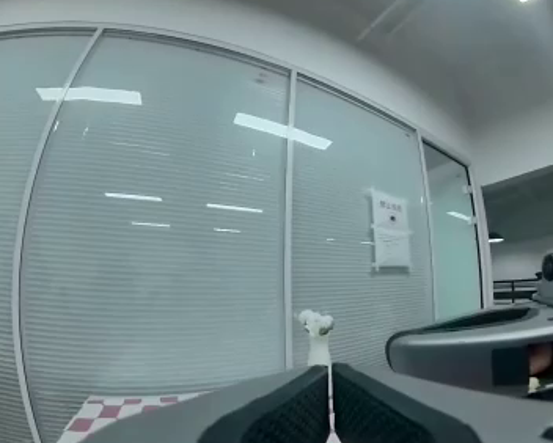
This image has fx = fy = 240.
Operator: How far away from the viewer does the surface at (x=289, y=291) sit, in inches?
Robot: about 39.9 in
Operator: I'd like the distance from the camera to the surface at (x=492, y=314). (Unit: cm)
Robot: about 11.0 cm
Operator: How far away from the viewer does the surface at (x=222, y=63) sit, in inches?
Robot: about 46.5 in
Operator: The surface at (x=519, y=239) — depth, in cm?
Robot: about 315.0 cm
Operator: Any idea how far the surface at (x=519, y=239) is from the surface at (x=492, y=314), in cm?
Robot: about 546.9 cm
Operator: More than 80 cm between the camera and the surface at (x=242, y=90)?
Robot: yes
